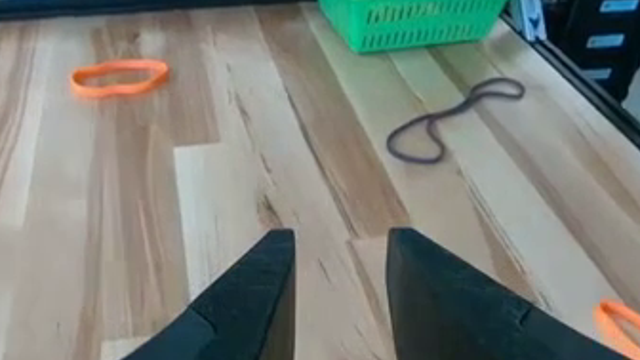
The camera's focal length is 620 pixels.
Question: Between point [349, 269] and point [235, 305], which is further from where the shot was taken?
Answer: point [349, 269]

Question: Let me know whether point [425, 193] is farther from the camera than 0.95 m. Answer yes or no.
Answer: no

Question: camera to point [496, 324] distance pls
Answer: about 0.071 m

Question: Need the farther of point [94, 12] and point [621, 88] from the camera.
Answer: point [621, 88]

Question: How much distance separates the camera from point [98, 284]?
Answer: about 0.315 m

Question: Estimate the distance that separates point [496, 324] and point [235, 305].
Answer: about 0.030 m

